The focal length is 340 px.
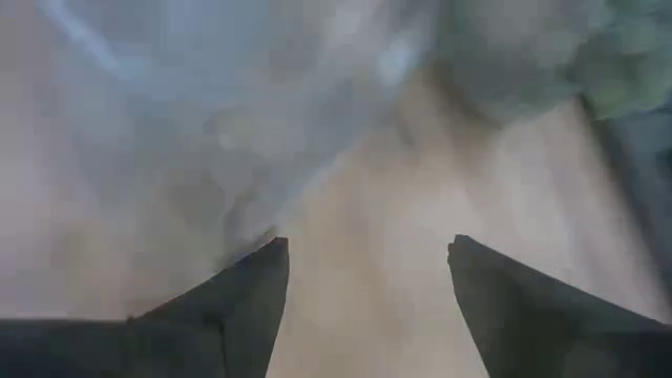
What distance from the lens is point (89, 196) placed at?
0.535 ft

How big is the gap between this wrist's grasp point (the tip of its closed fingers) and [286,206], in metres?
0.098

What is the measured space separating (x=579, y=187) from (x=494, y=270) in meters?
0.287

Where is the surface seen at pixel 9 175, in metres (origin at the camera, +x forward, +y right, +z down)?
(0.155, -0.150, -0.007)

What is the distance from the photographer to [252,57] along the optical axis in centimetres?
22.2

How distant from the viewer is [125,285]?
0.157 meters

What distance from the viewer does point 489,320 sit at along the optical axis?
3.29 inches

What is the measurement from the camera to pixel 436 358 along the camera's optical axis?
0.664ft

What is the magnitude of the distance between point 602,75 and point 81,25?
0.301 m

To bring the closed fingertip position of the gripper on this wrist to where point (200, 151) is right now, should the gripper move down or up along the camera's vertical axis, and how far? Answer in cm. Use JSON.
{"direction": "up", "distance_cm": 4.0}

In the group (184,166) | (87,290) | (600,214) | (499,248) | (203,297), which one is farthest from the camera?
(600,214)

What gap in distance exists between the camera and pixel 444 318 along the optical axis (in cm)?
21.3

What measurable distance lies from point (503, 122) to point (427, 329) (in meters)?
0.170

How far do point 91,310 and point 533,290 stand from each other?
0.567ft

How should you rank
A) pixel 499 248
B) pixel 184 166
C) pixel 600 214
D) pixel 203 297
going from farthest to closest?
pixel 600 214
pixel 499 248
pixel 184 166
pixel 203 297

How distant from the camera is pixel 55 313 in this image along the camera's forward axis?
145 millimetres

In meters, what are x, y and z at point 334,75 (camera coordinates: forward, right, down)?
(0.242, -0.002, -0.082)

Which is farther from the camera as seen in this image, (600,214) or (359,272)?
(600,214)

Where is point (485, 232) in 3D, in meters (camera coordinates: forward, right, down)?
(0.247, 0.109, 0.031)

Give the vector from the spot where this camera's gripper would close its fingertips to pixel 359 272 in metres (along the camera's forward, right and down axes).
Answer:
(0.093, 0.003, 0.030)

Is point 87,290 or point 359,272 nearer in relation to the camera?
point 87,290

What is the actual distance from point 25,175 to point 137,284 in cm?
7.2

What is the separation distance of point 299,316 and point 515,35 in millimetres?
205

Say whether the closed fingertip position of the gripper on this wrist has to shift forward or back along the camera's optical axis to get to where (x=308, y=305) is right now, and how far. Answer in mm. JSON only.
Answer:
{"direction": "forward", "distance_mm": 76}

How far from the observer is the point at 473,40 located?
228mm

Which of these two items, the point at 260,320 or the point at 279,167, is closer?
the point at 260,320

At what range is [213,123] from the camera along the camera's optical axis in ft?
0.650
